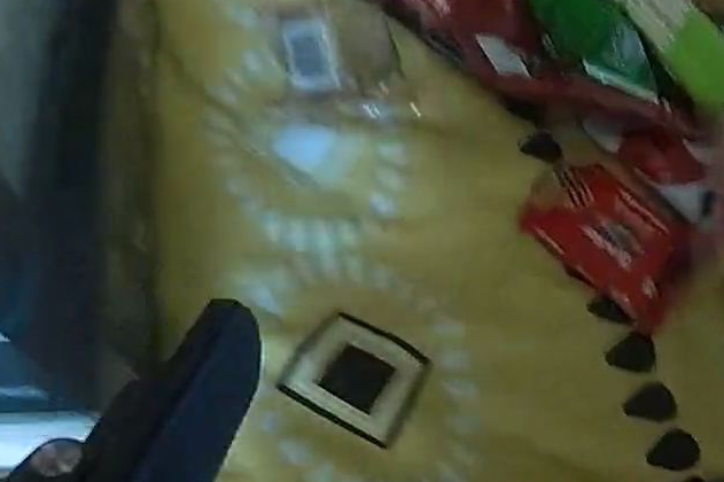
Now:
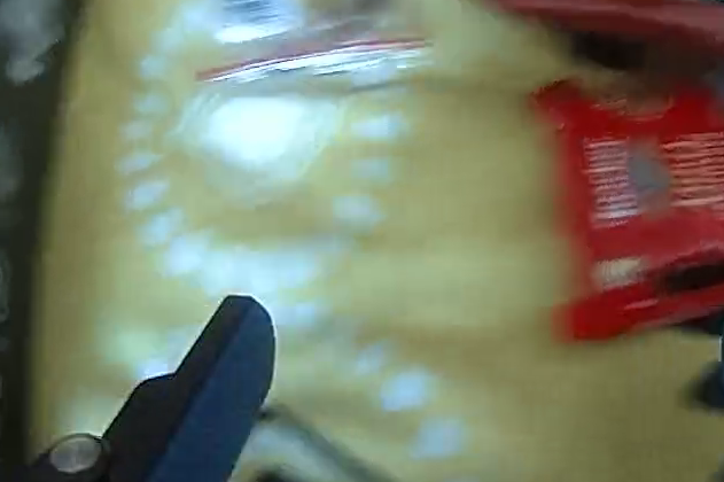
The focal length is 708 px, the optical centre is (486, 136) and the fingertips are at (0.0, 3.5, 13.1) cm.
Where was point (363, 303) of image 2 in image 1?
[390, 258]
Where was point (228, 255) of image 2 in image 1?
[299, 224]
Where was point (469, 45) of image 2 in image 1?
[450, 101]
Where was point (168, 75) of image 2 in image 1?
[240, 103]
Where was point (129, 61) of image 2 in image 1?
[204, 86]
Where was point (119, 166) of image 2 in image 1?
[212, 163]
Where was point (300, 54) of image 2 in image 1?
[335, 99]
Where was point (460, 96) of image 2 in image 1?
[444, 135]
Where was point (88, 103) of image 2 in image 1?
[176, 113]
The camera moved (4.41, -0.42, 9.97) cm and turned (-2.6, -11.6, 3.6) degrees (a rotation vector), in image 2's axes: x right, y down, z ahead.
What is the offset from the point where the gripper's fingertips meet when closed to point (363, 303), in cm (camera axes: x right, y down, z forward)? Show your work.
Same point in image 1: (390, 258)
Lens distortion: small
Corrected for the turn = (390, 258) rotated by (2.6, 11.6, -3.6) degrees = (541, 226)
Parallax in x = 541 - 363 = 178 px
Pixels from centre = 541 - 486 = 55 px
Depth = (focal length · move right - pixels from centre · move ahead) / parallax = (708 · 4.41 - 55 · 9.97) / 178 = (3122.28 - 548.35) / 178 = 2573.93 / 178 = 14.5 cm
Right of the camera = (x - centre x) · depth / focal length = (363 - 486) · 14.5 / 708 = -2.5 cm
Down from the camera = (y - centre y) · depth / focal length = (303 - 136) · 14.5 / 708 = 3.4 cm
From the fingertips = (right, down, depth) - fingertips = (-2.5, 3.4, 14.5) - (0.0, 3.5, 13.1) = (-2.5, -0.1, 1.4) cm
Between the fingers? maybe
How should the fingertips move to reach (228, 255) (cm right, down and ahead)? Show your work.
Same point in image 1: (299, 224)
Lens distortion: large, but it has little effect on this depth
Corrected for the turn = (299, 224) rotated by (2.6, 11.6, -3.6) degrees = (452, 196)
Parallax in x = 452 - 228 = 224 px
Pixels from centre = 452 - 486 = -34 px
Depth = (focal length · move right - pixels from centre · move ahead) / parallax = (708 · 4.41 - (-34) · 9.97) / 224 = (3122.28 - (-338.98)) / 224 = 3461.26 / 224 = 15.5 cm
Right of the camera ≈ -5.9 cm
Down from the camera ≈ 2.7 cm
From the fingertips = (right, down, depth) - fingertips = (-5.9, 2.7, 15.5) - (0.0, 3.5, 13.1) = (-5.9, -0.8, 2.4) cm
Between the fingers? no
